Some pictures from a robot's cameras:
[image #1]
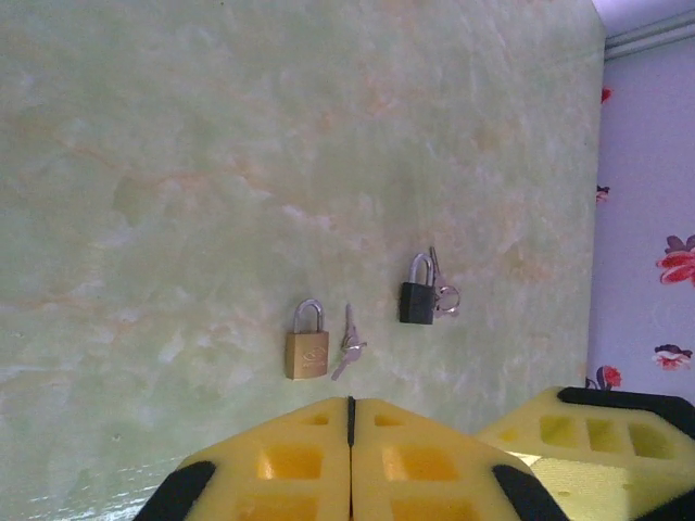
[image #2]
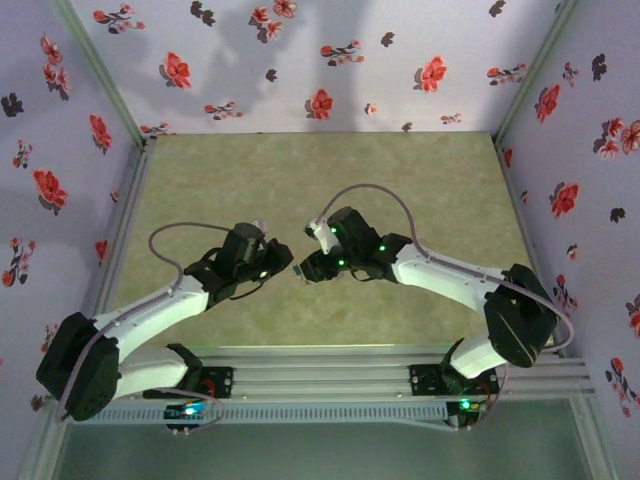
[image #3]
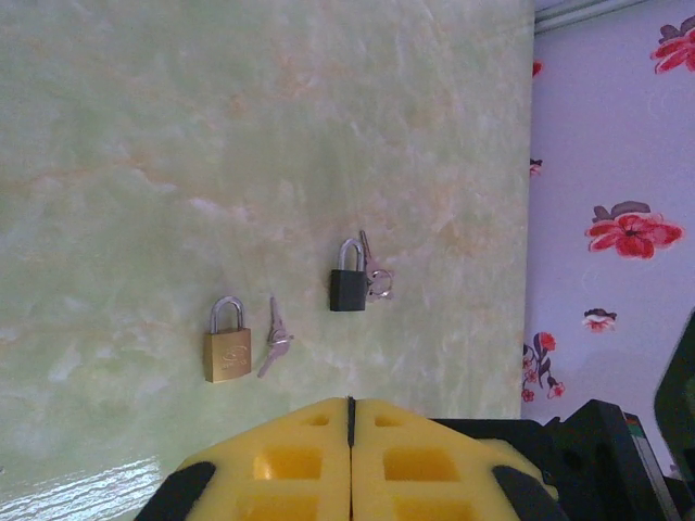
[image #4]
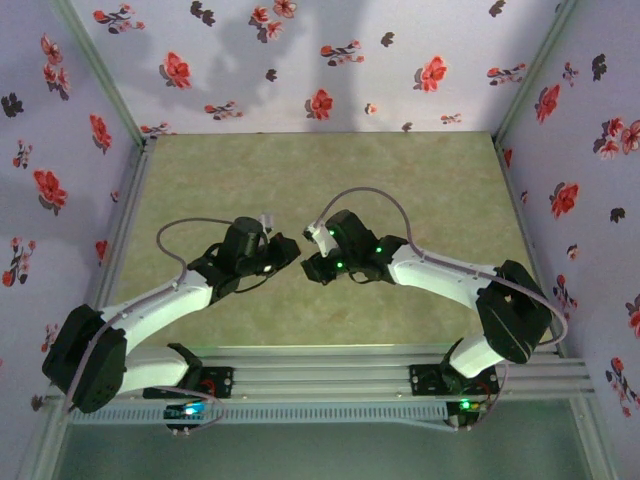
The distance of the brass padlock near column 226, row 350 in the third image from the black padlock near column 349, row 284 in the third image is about 0.103 m.
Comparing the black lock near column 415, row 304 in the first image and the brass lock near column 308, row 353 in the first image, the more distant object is the black lock.
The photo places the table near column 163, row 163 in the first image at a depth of 0.182 m.
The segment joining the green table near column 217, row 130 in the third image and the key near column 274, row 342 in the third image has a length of 0.121 m.
